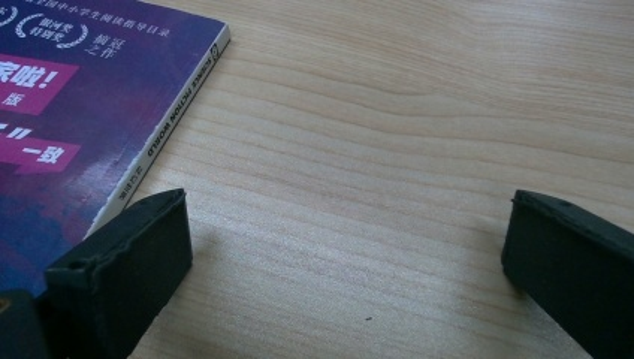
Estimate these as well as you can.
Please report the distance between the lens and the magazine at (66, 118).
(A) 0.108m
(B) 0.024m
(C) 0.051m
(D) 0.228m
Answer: A
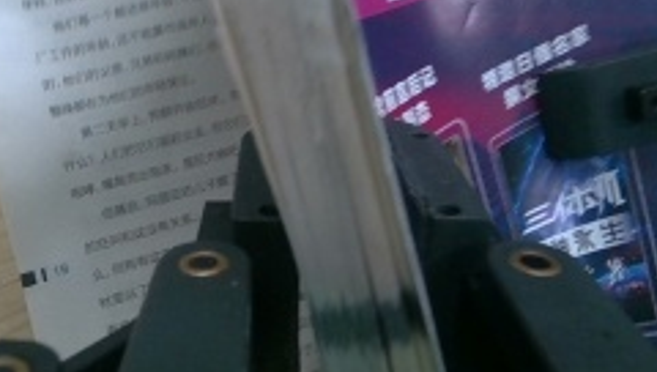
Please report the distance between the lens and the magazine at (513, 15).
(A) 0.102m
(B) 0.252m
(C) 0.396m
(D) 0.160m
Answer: D
